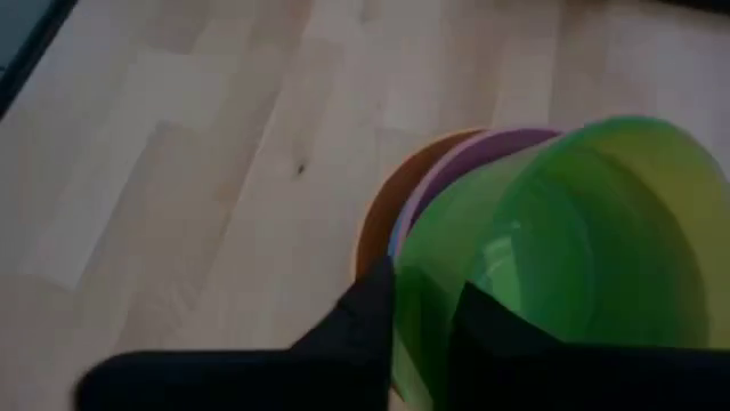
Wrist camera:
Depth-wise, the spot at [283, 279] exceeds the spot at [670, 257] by thirteen centimetres.
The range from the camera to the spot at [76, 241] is twenty-six centimetres.
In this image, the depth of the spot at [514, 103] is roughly thirty centimetres.
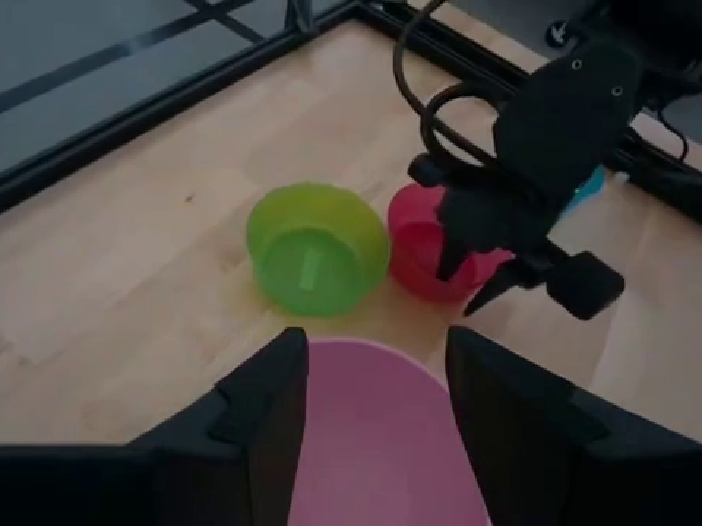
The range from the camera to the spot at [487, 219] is thirty-one centimetres.
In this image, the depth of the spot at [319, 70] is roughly fifty-nine centimetres.
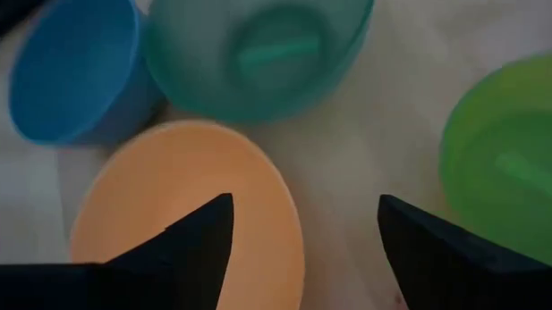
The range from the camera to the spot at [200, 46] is twenty-five centimetres.
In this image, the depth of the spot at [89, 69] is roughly thirty-one centimetres.
